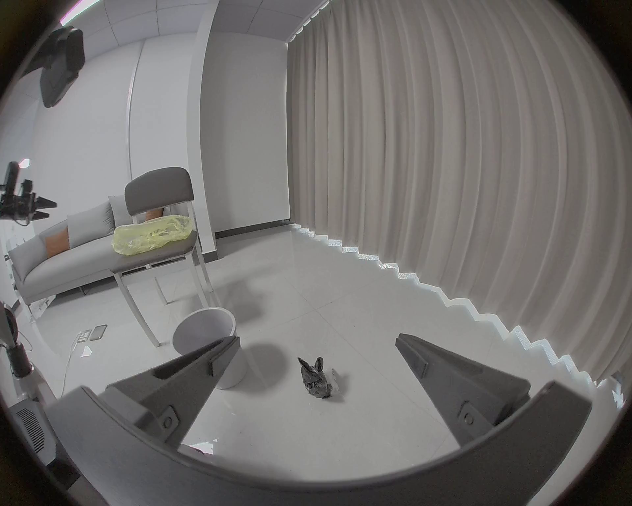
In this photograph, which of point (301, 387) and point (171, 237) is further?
point (171, 237)

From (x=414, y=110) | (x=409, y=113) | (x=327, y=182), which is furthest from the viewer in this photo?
(x=327, y=182)

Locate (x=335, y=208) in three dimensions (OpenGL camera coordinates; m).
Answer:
(0.185, 0.457, -1.676)

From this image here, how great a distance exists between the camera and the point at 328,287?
1.093 metres

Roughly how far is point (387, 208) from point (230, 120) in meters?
2.129

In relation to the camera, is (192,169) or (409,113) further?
(192,169)

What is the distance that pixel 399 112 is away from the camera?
866 mm

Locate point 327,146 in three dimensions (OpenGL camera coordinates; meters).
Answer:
(0.109, 1.076, -1.539)

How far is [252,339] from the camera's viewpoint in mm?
708

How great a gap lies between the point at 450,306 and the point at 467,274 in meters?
0.219

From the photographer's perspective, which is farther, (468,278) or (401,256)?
(401,256)

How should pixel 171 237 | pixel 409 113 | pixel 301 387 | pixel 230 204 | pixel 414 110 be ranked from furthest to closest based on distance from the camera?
pixel 230 204, pixel 409 113, pixel 414 110, pixel 171 237, pixel 301 387

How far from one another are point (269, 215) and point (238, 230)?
0.479 m

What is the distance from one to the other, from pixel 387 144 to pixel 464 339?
1256 millimetres

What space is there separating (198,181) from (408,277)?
1.833 m

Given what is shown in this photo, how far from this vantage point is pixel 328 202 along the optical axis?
1.693 meters

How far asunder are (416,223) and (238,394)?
127.1 cm

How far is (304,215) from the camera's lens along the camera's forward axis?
2157mm

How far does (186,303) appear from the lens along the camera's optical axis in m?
0.905

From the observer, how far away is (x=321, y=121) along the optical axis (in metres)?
1.475

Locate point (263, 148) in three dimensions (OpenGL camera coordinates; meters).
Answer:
(-0.715, 1.398, -2.006)

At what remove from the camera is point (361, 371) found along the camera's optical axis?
56.5 cm

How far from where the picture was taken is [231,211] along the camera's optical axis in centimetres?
206.0
